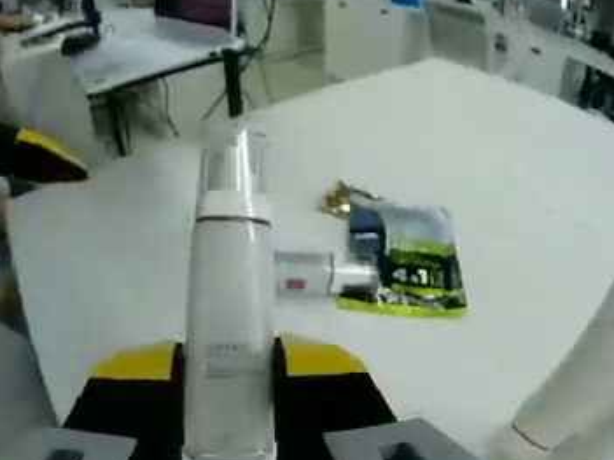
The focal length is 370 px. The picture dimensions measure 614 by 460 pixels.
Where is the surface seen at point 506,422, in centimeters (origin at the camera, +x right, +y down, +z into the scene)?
(15.9, 15.0, 22.7)

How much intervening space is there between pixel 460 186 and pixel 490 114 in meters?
0.328

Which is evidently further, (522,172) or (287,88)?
(287,88)

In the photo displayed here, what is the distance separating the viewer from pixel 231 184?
0.130 meters

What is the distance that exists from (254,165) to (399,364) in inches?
8.34

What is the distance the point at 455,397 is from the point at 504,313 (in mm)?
104

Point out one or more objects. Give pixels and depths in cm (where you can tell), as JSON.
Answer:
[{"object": "white table", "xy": [502, 177], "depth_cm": 49.2}, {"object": "small gold-brown packet", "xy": [340, 198], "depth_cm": 43.1}, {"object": "clear cap", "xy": [235, 172]}, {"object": "small silver-white tube", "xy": [315, 273], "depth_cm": 30.6}]

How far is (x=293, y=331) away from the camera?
29.6cm

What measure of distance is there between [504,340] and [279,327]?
0.659 feet

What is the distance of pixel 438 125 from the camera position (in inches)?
24.66

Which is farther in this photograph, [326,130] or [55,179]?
[326,130]

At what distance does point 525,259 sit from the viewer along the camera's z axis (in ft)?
1.192

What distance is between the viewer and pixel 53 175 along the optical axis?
0.173 meters

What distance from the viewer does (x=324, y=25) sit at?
275.5 centimetres

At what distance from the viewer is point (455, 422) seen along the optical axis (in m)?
0.233

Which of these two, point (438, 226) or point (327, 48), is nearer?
point (438, 226)

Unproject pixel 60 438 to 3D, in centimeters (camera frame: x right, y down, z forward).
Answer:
(-4.5, 4.5, 5.4)

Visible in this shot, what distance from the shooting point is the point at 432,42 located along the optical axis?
5.838 ft
